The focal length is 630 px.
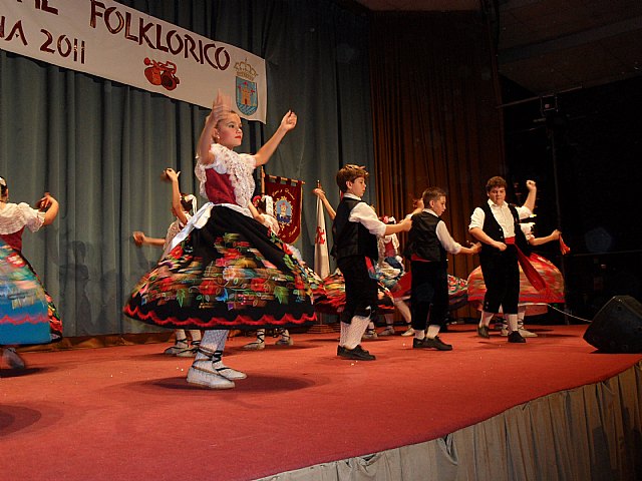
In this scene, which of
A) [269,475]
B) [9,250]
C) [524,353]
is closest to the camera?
[269,475]

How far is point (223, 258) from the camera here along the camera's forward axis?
274 centimetres

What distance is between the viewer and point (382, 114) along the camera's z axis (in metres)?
9.48

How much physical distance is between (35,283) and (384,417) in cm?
125

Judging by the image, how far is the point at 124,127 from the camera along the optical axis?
6.36 metres

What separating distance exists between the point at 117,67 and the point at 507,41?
6550 mm

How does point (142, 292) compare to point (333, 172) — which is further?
point (333, 172)

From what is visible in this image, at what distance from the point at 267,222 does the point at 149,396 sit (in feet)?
9.74

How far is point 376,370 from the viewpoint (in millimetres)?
3387

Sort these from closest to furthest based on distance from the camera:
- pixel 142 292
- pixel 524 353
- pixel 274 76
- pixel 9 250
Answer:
1. pixel 9 250
2. pixel 142 292
3. pixel 524 353
4. pixel 274 76

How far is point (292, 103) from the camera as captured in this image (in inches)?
328

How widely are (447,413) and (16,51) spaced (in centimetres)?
507

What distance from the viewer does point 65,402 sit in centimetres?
248

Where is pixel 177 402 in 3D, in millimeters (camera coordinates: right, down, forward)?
(-554, 623, 2424)

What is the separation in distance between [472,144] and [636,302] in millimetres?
6332

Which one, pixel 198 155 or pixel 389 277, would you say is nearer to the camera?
pixel 198 155

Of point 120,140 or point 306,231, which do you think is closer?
point 120,140

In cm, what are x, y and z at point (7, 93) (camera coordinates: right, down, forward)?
(-276, -129, 554)

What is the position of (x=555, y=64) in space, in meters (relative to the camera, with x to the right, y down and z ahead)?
(3.89, -2.93, 10.48)

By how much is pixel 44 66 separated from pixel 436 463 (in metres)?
5.44

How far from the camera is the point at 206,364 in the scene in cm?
289

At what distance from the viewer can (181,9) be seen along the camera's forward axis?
276 inches

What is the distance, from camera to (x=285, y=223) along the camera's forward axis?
25.8 ft
